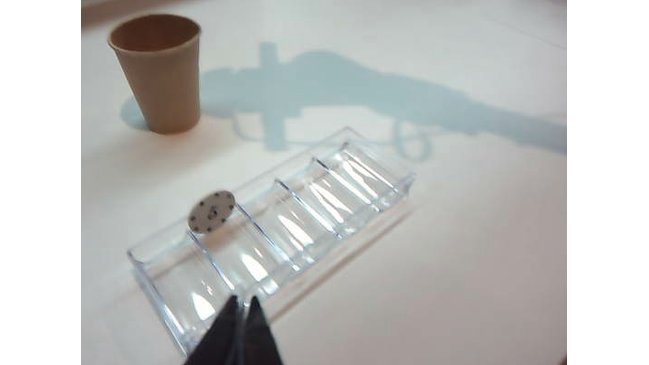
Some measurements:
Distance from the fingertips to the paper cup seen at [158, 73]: 10.9 in.
